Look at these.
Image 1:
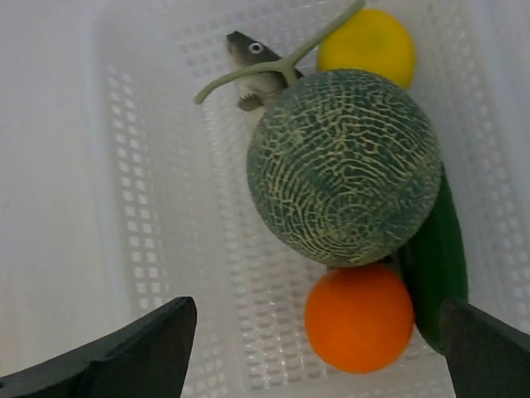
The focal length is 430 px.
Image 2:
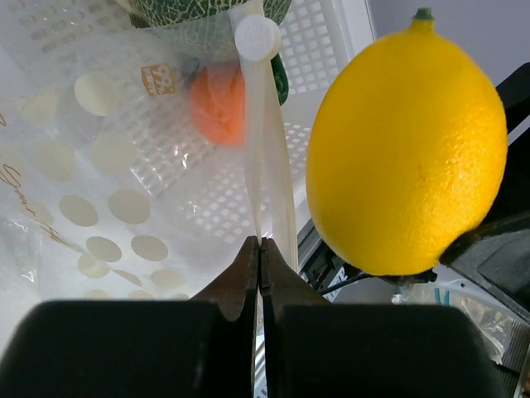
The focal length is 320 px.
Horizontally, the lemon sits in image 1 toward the right.
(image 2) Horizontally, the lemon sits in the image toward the right.
